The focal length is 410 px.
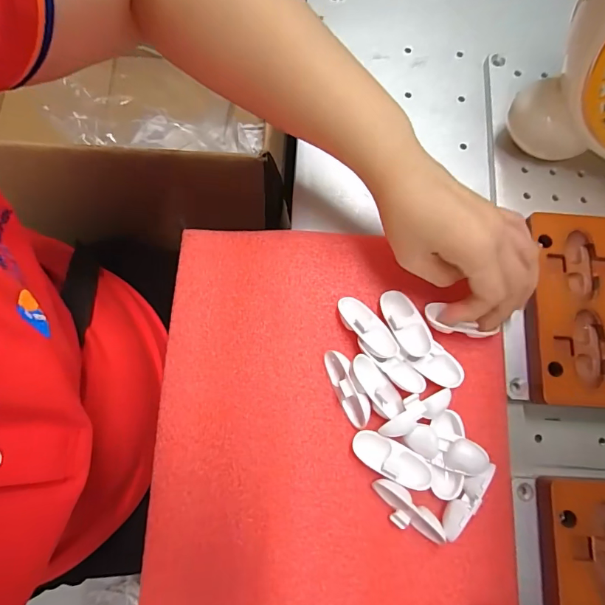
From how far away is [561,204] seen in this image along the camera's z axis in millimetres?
354

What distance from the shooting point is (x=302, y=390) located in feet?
1.009

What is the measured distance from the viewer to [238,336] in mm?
323

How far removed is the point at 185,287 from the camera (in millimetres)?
339

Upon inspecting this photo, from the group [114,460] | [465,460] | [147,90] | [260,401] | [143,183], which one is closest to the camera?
[465,460]

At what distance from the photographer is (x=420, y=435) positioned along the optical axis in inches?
11.43

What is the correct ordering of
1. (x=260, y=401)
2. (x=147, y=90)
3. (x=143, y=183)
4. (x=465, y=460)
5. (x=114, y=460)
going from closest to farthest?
(x=465, y=460) < (x=260, y=401) < (x=114, y=460) < (x=143, y=183) < (x=147, y=90)

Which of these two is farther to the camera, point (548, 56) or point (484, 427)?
point (548, 56)

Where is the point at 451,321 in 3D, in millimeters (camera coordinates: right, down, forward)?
(109, 14, 300)

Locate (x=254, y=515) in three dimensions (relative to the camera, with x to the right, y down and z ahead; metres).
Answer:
(-0.033, 0.150, 0.286)

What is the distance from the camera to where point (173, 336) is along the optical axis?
0.328 m

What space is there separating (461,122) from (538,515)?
0.328 meters

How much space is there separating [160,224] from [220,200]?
0.081 metres

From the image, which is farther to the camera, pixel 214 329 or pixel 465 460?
pixel 214 329

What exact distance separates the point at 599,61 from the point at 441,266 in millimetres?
166

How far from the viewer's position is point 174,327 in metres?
0.330

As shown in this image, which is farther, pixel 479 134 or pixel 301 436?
pixel 479 134

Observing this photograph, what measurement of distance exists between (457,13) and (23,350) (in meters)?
0.462

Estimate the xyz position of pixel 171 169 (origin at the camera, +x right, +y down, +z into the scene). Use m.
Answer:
(-0.145, -0.147, 0.464)

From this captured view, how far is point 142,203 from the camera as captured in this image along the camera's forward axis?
1.605ft

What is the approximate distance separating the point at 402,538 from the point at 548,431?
14.0cm

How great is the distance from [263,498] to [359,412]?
91mm

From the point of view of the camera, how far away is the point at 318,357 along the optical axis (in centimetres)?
31.3
